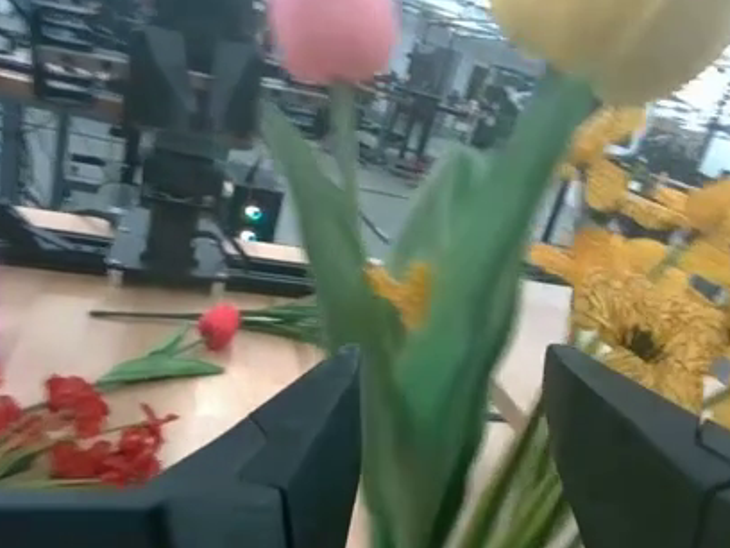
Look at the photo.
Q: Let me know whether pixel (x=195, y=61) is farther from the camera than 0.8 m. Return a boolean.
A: false
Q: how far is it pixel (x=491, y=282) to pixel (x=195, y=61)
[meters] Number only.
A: 0.294
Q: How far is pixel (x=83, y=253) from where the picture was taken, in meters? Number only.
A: 0.635
